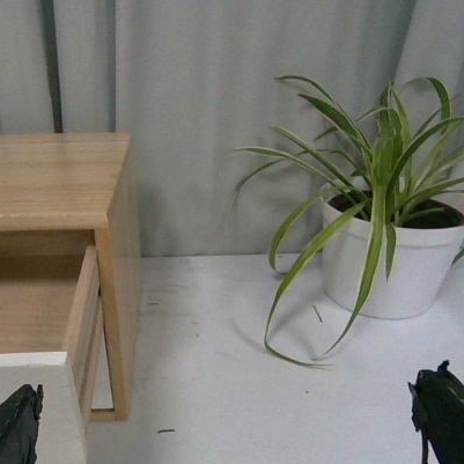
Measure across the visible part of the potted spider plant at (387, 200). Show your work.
Actual span ≈ 29.0 cm
Edge pixels: (387, 86), (387, 317)
Span in pixels = 317 - 86 = 231 px
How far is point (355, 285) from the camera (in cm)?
55.3
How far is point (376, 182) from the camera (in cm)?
51.6
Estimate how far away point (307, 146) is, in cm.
58.9
